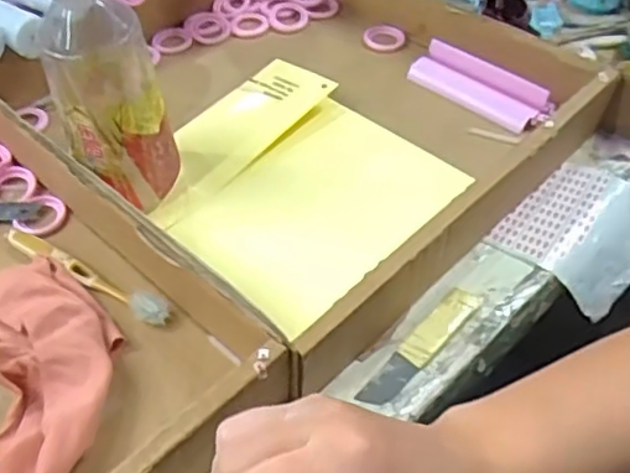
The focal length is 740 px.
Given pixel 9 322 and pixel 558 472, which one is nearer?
pixel 558 472

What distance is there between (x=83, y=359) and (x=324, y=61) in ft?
1.106

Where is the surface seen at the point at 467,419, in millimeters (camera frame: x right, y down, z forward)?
(65, 78, 325)

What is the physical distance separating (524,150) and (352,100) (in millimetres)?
158

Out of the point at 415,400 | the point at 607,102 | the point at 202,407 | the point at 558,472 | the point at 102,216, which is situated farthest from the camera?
the point at 607,102

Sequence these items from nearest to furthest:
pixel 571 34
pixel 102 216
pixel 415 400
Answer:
pixel 415 400, pixel 102 216, pixel 571 34

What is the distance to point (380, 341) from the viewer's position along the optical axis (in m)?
0.462

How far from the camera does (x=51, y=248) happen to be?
0.490m

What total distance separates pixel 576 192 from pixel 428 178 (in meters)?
0.106

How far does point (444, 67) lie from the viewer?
24.67 inches

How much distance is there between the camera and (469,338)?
46.7 centimetres

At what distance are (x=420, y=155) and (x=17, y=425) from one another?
13.36 inches

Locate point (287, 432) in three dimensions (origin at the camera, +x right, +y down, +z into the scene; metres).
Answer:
(-0.010, 0.071, 0.271)

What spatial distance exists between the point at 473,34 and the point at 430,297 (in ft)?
0.798

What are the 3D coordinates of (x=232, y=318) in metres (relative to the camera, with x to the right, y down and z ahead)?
(-0.047, 0.047, 0.419)

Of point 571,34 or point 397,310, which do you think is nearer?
point 397,310

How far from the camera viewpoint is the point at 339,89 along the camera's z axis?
604mm

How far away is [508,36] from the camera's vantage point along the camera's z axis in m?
0.601

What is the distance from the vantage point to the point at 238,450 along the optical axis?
0.270 m

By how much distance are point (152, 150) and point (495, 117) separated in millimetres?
277

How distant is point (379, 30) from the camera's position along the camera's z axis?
2.205ft

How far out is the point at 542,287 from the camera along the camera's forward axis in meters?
0.496

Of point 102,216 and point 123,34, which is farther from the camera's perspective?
point 102,216
